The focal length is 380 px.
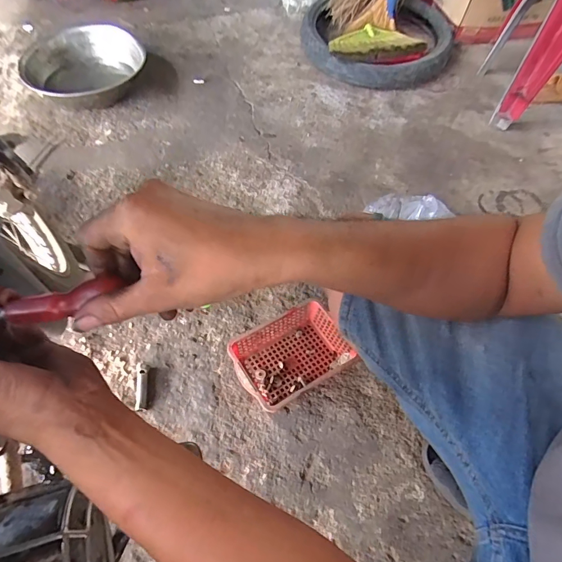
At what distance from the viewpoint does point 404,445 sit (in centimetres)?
70.7

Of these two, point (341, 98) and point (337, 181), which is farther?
point (341, 98)

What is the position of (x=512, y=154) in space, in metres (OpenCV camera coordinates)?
(0.669, -0.360, 1.192)

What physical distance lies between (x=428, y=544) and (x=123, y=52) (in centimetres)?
150.3

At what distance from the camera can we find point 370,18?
144.6 centimetres

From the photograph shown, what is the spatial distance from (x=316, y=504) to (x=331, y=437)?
121 mm

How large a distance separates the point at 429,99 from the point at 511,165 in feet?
1.112

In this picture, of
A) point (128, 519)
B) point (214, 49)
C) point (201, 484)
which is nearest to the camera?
point (128, 519)

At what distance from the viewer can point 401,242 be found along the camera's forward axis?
31.8cm

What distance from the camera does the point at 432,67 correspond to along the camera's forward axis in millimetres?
1321

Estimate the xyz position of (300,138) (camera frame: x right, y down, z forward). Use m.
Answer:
(0.053, -0.414, 1.180)

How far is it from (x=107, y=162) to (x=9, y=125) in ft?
1.211

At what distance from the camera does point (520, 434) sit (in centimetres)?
36.7

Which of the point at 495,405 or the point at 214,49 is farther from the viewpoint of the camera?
the point at 214,49

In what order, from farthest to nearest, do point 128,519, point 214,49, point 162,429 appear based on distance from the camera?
point 214,49, point 162,429, point 128,519

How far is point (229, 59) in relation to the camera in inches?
53.45

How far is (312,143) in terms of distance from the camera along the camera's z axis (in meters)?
1.163

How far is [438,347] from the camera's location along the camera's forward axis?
423 millimetres

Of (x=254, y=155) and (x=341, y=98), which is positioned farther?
(x=341, y=98)

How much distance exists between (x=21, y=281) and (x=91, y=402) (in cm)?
27.1

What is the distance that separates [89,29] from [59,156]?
17.21 inches

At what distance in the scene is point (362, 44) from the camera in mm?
1326

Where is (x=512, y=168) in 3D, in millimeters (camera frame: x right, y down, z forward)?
(648, -309, 1151)
